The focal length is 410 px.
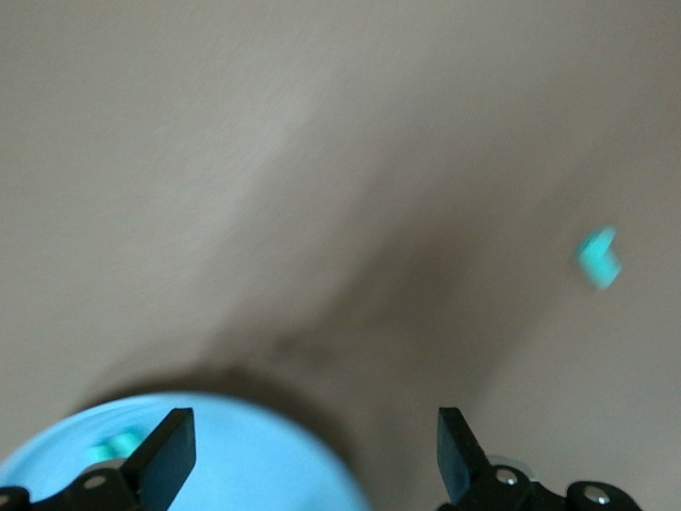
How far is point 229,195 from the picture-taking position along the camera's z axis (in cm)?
20.1

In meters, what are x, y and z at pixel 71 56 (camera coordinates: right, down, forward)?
(-0.123, -0.092, 0.185)

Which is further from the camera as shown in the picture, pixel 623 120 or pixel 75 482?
pixel 623 120

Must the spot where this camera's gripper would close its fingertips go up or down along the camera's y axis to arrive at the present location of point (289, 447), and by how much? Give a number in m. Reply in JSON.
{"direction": "down", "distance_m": 0.036}

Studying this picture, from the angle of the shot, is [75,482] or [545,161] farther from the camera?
[545,161]

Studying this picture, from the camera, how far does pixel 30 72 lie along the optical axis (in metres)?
0.185

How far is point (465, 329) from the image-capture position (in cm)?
22.2

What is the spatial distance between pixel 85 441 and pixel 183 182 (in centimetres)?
13.9

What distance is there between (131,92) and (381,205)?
129 mm

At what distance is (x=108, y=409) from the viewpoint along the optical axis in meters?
0.191

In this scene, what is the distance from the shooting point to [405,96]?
0.199 meters

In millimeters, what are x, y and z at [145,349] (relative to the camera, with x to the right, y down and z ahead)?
(-102, 46, 210)

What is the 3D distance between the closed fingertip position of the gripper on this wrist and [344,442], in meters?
0.073

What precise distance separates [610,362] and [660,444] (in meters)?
0.064

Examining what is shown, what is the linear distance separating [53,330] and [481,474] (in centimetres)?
20.7

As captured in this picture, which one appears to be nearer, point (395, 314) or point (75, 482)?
point (75, 482)

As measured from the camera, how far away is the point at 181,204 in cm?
20.0

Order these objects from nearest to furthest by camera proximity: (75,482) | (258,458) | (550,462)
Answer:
1. (75,482)
2. (258,458)
3. (550,462)

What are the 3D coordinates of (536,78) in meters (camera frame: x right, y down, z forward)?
(0.095, -0.090, 0.202)

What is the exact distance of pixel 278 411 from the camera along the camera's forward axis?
221 millimetres

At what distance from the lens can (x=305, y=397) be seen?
22.0cm

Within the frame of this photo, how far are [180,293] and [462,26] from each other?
18.9cm

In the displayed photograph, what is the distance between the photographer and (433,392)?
226mm

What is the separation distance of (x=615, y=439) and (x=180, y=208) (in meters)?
0.275

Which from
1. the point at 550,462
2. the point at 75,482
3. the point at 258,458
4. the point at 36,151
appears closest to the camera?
the point at 75,482

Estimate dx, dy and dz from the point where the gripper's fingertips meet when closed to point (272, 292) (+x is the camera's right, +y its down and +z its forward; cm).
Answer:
(-2.6, -4.6, 4.6)

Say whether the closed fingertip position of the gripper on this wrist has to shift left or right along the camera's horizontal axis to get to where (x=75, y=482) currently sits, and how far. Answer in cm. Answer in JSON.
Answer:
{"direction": "left", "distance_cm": 5.8}
